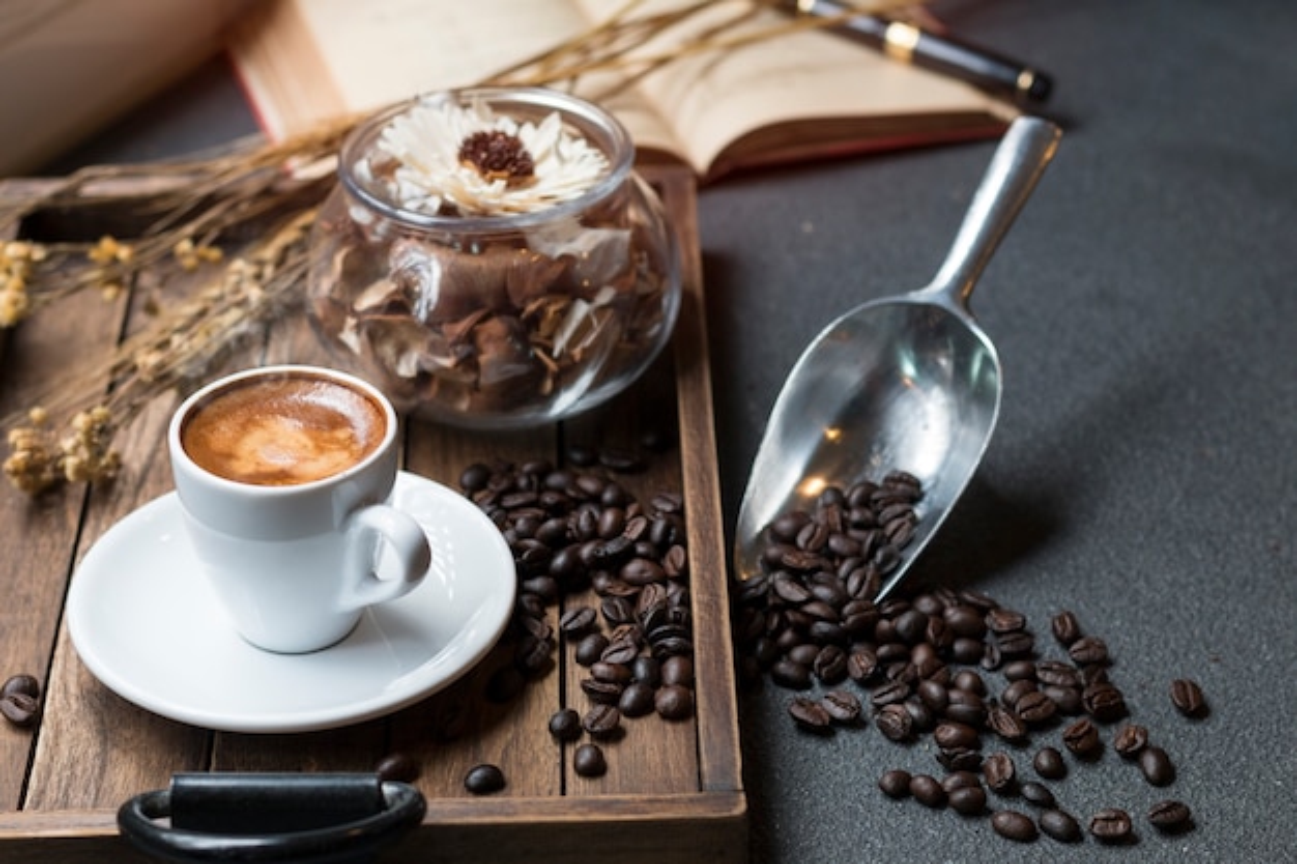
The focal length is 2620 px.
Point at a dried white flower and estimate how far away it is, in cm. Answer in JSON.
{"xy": [481, 160], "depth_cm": 77.4}
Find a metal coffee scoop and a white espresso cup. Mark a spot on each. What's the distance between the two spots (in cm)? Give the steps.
Metal coffee scoop: at (896, 380), depth ≈ 81.6 cm
White espresso cup: at (295, 502), depth ≈ 66.0 cm
Gap across the image ≈ 17.0 cm
Depth gap = 81.6 - 66.0 = 15.6 cm
Distance = √(gap across the image² + depth gap²) = √(17.0² + 15.6²) = 23.1 cm
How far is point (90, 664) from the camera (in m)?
0.684
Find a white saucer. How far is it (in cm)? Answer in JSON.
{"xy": [264, 688], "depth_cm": 68.6}
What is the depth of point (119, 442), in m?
0.795
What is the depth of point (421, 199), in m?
0.768
